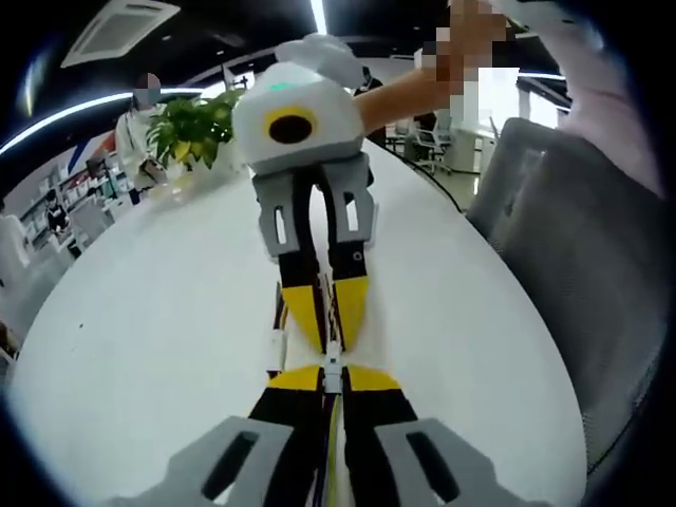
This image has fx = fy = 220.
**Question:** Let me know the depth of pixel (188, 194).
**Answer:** Pixel (188, 194) appears at a camera distance of 0.542 meters.

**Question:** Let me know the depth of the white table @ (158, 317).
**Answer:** The white table @ (158, 317) appears at a camera distance of 0.182 meters.

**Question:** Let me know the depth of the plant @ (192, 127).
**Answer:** The plant @ (192, 127) appears at a camera distance of 0.421 meters.

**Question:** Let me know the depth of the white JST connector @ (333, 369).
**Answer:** The white JST connector @ (333, 369) appears at a camera distance of 0.120 meters.

